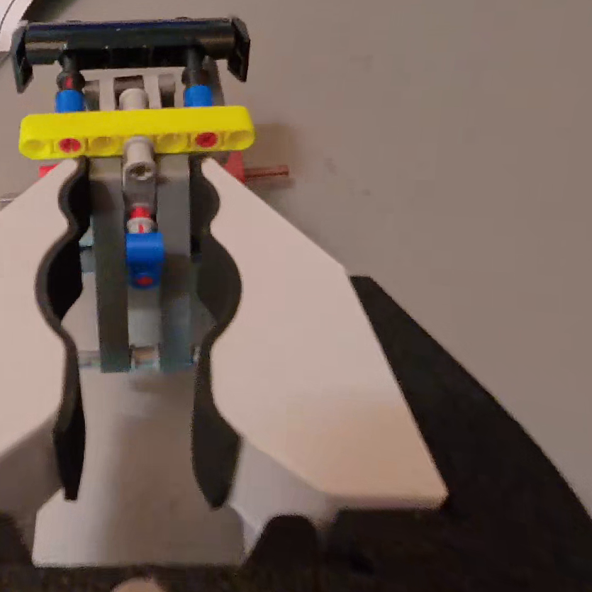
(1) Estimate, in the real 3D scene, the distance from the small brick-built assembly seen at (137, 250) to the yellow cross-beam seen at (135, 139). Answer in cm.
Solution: 2.6
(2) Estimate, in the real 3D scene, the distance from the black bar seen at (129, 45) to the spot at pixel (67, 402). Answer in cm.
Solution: 10.6
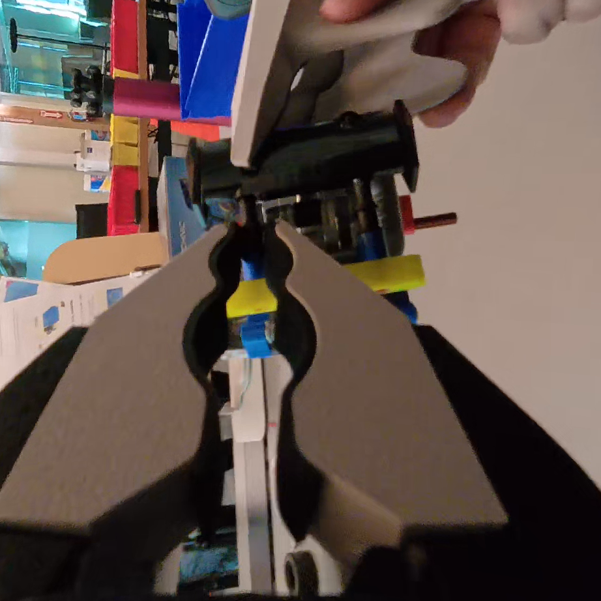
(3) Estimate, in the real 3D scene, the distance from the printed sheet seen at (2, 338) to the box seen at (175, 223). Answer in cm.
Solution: 31.7
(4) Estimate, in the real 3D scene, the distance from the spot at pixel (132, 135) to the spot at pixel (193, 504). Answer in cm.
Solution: 226.5
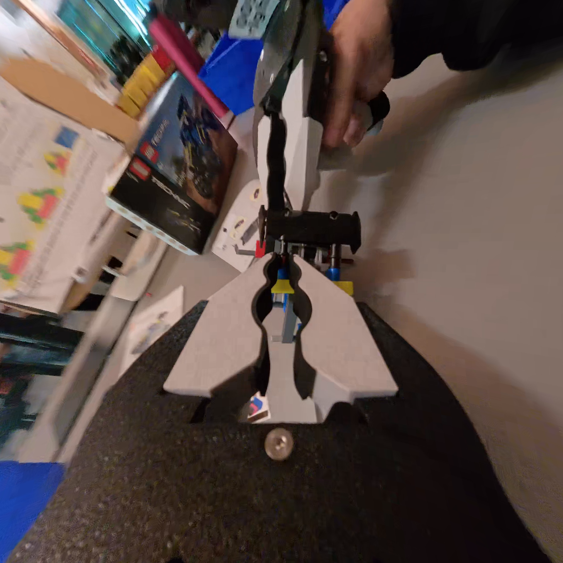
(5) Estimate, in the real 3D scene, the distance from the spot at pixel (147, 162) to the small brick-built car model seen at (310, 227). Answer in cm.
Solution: 27.7
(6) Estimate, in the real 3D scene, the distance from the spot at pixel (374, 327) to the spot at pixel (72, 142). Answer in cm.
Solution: 50.4
